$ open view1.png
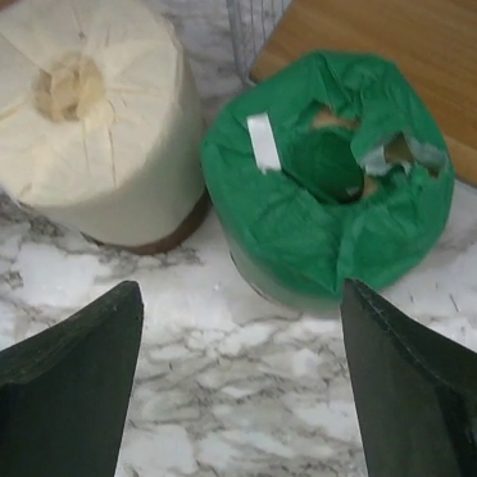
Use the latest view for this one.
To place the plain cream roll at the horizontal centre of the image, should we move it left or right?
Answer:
right
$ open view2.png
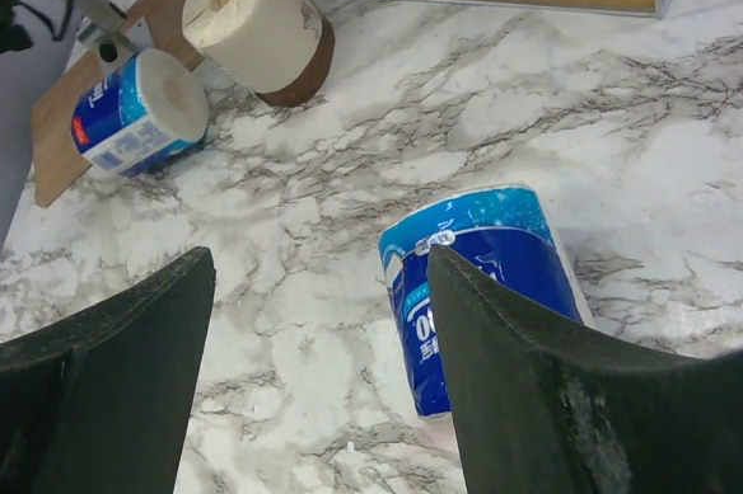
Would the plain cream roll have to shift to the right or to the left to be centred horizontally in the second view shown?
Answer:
right
